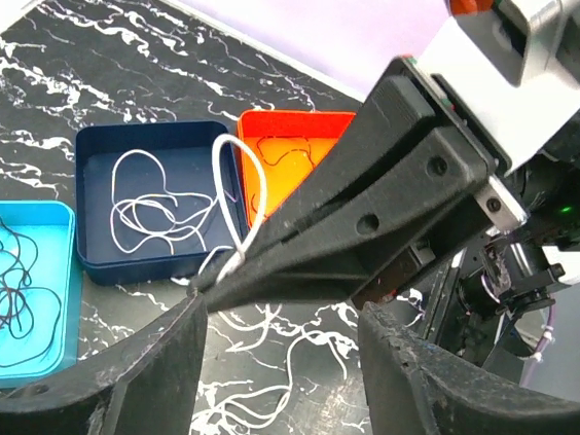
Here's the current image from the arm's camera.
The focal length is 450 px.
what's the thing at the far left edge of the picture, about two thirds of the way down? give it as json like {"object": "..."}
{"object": "light blue bin with dark and reddish cords in it"}
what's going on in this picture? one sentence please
a black robot gripper is holding a looped white cable above a dark marbled surface, with three colored bins holding cords nearby and what looks like another robot arm on the right.
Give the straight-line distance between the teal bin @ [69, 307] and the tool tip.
372 mm
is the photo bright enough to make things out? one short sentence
yes, it's well lit and most things are easy to see.
